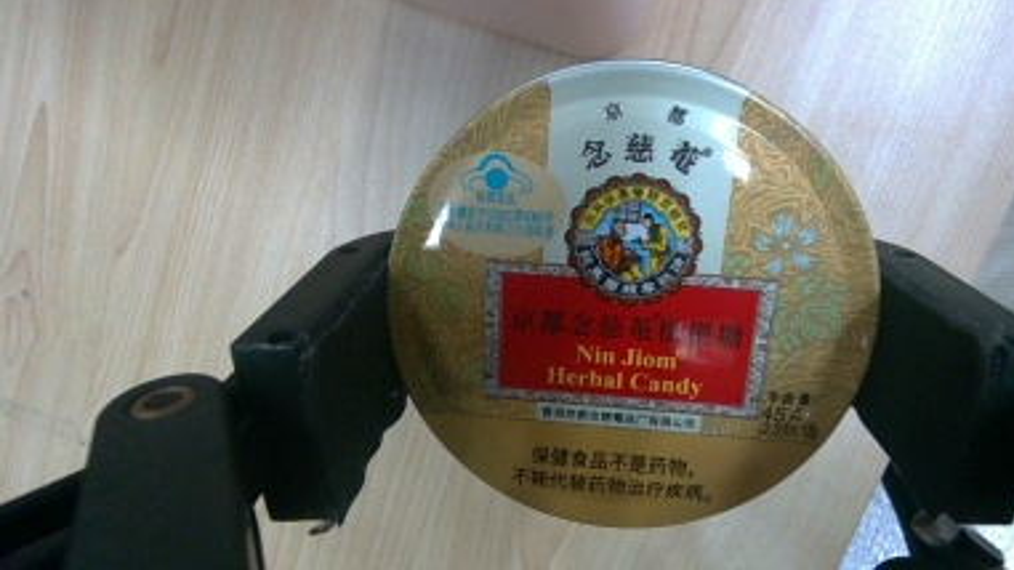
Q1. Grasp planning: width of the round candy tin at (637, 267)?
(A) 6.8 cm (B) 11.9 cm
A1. A

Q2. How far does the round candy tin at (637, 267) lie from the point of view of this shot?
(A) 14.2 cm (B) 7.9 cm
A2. B

